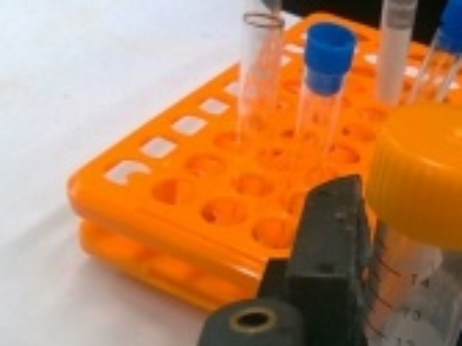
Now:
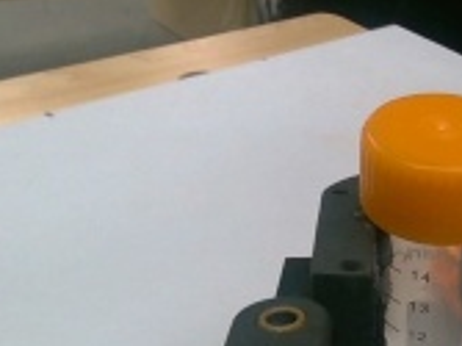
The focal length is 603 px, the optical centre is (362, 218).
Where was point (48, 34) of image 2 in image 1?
out of view
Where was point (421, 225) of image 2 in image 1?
moved
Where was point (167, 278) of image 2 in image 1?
out of view
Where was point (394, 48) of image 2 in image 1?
out of view
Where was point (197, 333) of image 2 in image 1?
out of view
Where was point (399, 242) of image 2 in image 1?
moved
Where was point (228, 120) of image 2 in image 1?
out of view
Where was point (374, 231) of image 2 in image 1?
on the gripper
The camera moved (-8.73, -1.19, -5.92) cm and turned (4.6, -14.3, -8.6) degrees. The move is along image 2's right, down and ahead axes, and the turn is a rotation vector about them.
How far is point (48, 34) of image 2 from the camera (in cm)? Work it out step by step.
In image 1: out of view, so can't triangulate
Depth ≈ 204.4 cm
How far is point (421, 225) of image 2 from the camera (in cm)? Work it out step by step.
In image 1: it moved, so can't triangulate
Depth ≈ 8.3 cm
